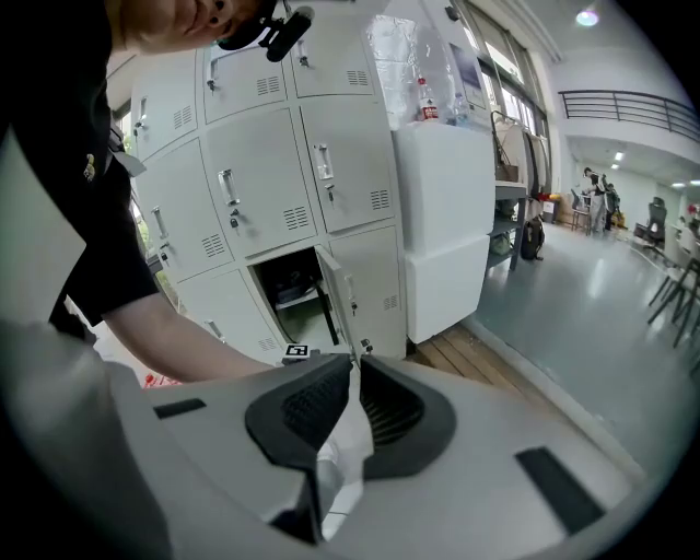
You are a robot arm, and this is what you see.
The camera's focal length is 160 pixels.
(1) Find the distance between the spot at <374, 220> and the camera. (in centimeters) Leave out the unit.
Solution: 57.4
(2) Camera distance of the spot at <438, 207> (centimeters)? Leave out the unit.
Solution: 57.1
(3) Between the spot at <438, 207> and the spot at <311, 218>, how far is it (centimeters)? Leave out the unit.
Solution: 47.2
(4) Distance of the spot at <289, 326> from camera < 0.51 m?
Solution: no
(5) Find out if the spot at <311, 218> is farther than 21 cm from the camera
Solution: yes
